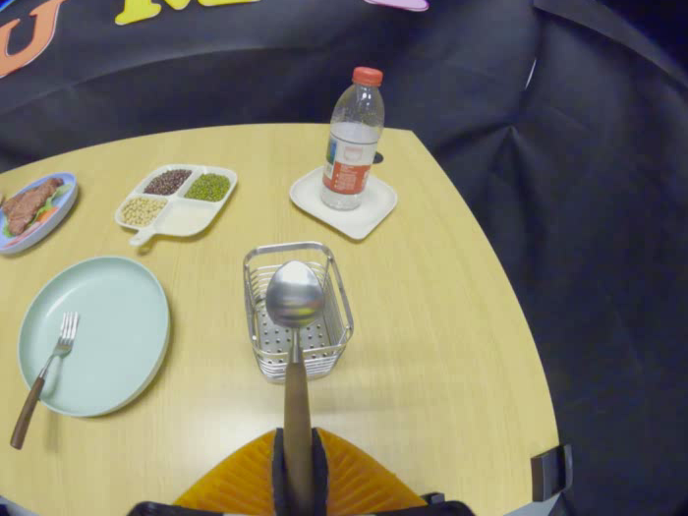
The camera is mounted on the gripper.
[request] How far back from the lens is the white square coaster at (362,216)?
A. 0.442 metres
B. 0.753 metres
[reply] A
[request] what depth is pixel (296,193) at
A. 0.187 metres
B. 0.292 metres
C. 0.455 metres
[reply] C
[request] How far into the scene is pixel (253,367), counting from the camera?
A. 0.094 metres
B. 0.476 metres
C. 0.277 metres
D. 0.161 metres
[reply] C
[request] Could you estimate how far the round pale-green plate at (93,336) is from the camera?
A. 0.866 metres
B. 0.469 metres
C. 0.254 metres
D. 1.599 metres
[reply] C
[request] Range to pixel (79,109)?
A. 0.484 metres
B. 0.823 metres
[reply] A
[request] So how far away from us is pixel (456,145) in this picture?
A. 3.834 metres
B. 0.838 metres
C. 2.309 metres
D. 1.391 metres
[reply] B
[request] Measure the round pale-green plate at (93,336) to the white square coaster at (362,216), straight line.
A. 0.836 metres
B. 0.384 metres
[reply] B
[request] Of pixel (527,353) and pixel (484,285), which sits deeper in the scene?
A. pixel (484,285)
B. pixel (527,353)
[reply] A
